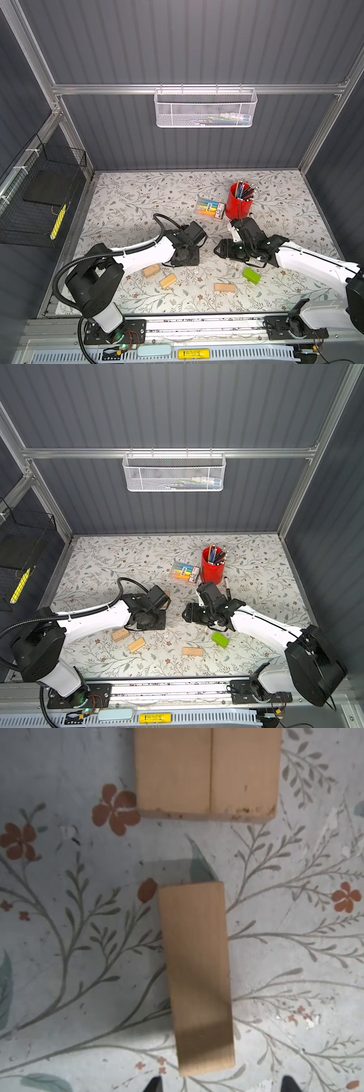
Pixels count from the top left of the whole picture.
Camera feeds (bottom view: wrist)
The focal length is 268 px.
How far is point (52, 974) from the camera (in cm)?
10.8
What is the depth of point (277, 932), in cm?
12.4
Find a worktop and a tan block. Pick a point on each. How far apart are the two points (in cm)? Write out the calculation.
Worktop: pixel (5, 887), depth ≈ 9.9 cm
Tan block: pixel (195, 978), depth ≈ 10.6 cm
Offset in the image plane ≈ 7.7 cm
Depth offset = 10.6 − 9.9 = 0.7 cm
Straight-line distance = √(offset in the image plane² + depth offset²) = √(7.7² + 0.7²) = 7.7 cm
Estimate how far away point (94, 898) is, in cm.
10.5
